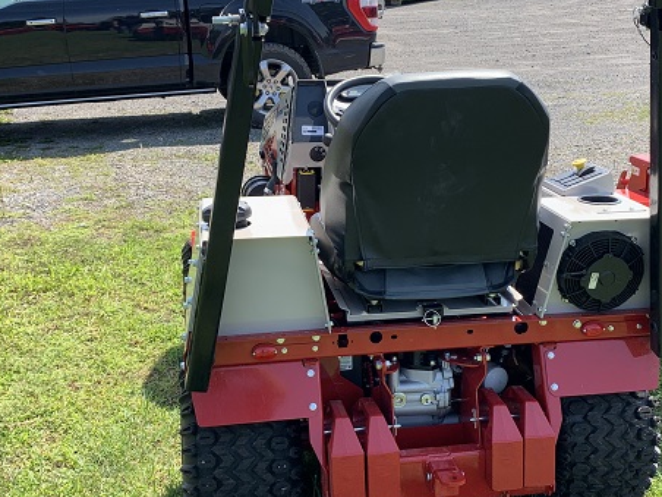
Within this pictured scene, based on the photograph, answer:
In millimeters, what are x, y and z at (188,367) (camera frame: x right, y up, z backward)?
(-399, -331, -2691)

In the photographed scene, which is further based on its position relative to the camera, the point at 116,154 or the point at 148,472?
the point at 116,154

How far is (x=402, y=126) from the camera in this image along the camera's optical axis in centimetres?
245

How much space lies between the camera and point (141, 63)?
30.5 ft

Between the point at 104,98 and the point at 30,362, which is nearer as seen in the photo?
the point at 30,362

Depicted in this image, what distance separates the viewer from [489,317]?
2.93 meters

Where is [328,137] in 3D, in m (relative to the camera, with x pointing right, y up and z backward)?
(-0.01, 0.51, -4.38)

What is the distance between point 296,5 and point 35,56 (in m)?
2.56

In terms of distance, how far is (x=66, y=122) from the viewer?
11.1 metres

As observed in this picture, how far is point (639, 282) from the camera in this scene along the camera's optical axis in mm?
2902

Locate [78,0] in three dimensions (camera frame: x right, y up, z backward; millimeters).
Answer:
(-2398, 2354, -9072)

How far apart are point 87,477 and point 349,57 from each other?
6.83m

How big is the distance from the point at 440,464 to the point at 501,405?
262 millimetres

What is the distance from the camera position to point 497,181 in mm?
2581

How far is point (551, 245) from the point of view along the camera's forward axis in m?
2.91

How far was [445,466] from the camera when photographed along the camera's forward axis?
290cm

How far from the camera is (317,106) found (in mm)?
4550

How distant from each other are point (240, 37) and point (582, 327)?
144 cm

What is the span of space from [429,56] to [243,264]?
12.8 metres

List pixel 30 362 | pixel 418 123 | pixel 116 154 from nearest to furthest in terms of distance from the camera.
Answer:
pixel 418 123
pixel 30 362
pixel 116 154

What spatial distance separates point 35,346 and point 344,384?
2.20m

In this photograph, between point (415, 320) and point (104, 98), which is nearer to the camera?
point (415, 320)

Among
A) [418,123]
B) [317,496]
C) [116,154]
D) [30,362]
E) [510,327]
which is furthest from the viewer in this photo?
[116,154]
